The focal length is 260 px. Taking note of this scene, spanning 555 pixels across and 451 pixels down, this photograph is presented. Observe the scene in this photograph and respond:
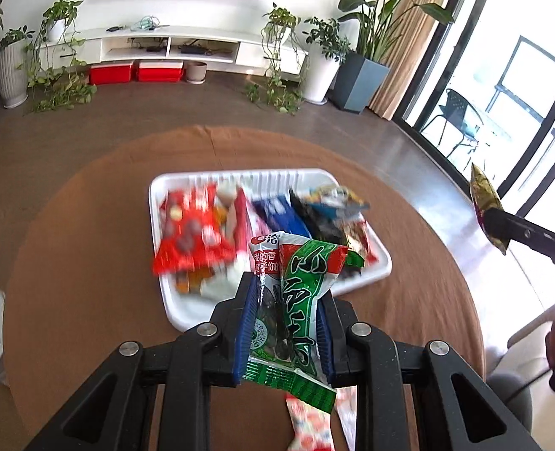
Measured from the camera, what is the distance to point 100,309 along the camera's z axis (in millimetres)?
211

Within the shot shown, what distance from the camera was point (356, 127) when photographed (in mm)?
2064

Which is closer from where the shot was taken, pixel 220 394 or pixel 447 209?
pixel 220 394

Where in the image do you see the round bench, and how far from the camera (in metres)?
(80, 238), 0.249 metres

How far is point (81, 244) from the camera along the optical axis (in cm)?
24.6

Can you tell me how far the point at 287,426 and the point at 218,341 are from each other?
197 millimetres

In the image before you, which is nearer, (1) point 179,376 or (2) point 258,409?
(1) point 179,376

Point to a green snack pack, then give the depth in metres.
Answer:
(303,302), 0.106 metres

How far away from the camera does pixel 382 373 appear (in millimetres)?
57

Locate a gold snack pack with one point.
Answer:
(485,196)

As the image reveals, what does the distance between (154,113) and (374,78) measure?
191.7 cm

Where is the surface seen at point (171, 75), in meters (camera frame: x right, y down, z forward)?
(-0.830, -1.143, 1.644)

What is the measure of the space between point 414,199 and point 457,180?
1025 mm

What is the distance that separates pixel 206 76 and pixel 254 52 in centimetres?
53.2

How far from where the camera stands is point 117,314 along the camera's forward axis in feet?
0.708

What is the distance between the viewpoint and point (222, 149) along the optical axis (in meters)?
0.438

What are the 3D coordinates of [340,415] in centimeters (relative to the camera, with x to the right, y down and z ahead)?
(6.2, 19.4, 20.6)

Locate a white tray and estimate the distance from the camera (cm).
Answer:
(375, 276), 31.4 cm

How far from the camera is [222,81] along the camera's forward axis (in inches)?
75.06

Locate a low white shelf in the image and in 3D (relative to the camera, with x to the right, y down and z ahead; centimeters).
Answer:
(190, 44), at (-70.0, -141.0, 160.1)

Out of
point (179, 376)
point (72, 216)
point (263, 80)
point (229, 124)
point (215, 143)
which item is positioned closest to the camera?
point (179, 376)

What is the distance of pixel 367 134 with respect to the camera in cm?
205.8
